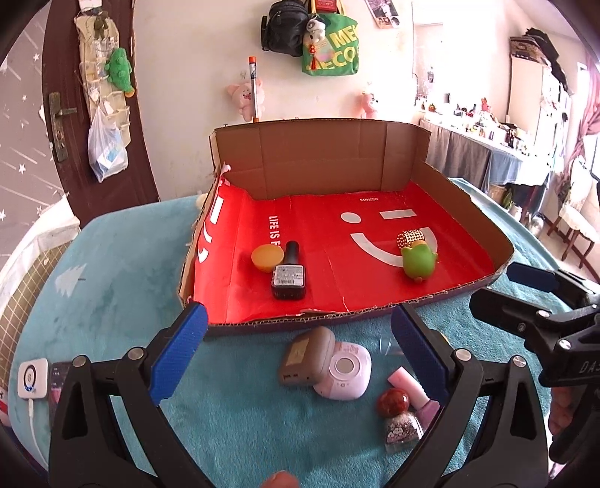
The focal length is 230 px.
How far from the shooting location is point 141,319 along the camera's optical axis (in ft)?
0.684

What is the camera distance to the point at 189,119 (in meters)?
1.115

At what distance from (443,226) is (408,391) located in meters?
0.266

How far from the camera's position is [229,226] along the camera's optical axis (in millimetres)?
300

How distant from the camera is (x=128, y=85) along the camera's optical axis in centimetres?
69.1

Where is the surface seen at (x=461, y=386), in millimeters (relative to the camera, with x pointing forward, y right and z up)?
(47, 50, -45)

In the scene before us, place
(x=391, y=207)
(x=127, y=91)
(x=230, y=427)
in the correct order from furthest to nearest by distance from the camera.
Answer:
(x=127, y=91) → (x=391, y=207) → (x=230, y=427)

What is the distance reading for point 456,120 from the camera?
1235 mm

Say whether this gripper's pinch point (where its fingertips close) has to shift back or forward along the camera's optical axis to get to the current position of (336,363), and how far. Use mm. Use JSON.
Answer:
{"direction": "forward", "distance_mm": 30}

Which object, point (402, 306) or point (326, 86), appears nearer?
point (402, 306)

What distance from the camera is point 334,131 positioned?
34.0 cm

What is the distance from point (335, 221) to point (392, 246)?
9.3 centimetres

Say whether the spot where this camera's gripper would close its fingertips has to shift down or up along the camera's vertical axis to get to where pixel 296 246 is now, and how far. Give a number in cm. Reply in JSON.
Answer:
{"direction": "up", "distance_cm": 2.7}

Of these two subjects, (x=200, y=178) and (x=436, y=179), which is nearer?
(x=436, y=179)

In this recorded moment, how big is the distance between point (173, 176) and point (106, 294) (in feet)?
4.265

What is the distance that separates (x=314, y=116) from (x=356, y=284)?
4.221 feet

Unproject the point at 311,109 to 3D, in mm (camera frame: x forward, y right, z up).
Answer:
(1230, 82, 780)

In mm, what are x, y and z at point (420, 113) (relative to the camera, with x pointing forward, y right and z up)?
(1326, 890, 912)

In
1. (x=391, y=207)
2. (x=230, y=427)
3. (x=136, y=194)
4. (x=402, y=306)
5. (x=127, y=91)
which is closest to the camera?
(x=402, y=306)

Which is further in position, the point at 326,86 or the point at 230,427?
the point at 326,86

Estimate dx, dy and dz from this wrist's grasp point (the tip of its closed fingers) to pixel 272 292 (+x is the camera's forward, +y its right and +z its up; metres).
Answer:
(0.101, -0.026, -0.019)

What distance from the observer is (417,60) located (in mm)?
1069

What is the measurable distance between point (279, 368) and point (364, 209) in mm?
285

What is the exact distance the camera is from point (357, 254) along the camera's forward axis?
0.286m

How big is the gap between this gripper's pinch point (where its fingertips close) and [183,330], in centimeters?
6.7

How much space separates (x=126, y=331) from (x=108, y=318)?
4.1 cm

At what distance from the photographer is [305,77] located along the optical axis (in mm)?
1095
